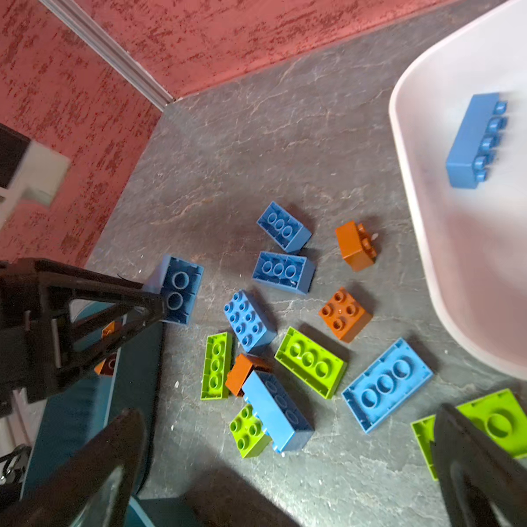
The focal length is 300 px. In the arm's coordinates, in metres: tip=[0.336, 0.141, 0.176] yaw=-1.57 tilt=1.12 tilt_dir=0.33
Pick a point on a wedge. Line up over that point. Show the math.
Wedge: at (179, 292)
Where the gripper would land: (409, 437)
Error right in the image ≈ -0.132 m
Error up in the image ≈ 0.096 m
Image right, in the arm's axes = (cos(yaw), sin(yaw)) = (cos(-1.57), sin(-1.57)) = (0.001, -1.000)
Image up, in the arm's axes = (-sin(yaw), cos(yaw)) = (1.000, 0.001)
Move = error right × image right + error up × image up = -0.132 × (0.001, -1.000) + 0.096 × (1.000, 0.001) = (0.096, 0.132) m
New position = tip + move = (0.336, 0.141) + (0.096, 0.132) = (0.432, 0.273) m
Length of the move = √(0.096² + 0.132²) = 0.163 m
Lined up to begin with (within 0.02 m)? 0.163 ≥ 0.02, so no
